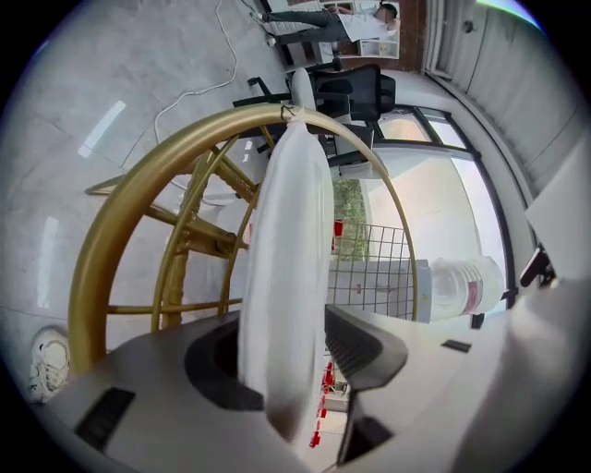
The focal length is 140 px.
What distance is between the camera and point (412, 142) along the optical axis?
1.148 m

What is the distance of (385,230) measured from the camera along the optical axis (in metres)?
1.122

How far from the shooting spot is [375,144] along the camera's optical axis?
4.203 feet

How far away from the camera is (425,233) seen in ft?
3.254

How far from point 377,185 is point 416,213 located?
0.475 meters

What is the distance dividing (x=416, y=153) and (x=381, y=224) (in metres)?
1.083

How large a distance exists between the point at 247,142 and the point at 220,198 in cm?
44.5

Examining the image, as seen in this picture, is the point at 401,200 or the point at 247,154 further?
the point at 401,200

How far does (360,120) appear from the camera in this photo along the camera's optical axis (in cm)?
101.7

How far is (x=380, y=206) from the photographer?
1182 mm

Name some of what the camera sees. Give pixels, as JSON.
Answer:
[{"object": "cushion", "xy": [290, 231]}]

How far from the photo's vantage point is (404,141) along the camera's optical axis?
1.178 m

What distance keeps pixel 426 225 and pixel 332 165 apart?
3.943 ft

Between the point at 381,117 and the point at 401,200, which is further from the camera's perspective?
the point at 381,117

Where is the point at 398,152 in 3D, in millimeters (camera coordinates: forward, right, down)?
(1266, 1184, -967)

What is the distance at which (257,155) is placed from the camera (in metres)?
0.855

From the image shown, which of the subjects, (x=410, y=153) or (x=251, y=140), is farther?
(x=410, y=153)

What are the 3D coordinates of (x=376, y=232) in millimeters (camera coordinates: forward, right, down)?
(1143, 709, -31)
